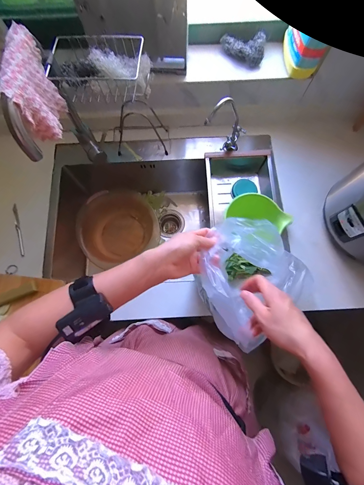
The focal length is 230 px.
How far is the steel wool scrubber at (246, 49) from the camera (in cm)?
60.0
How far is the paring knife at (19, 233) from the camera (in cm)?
64.8
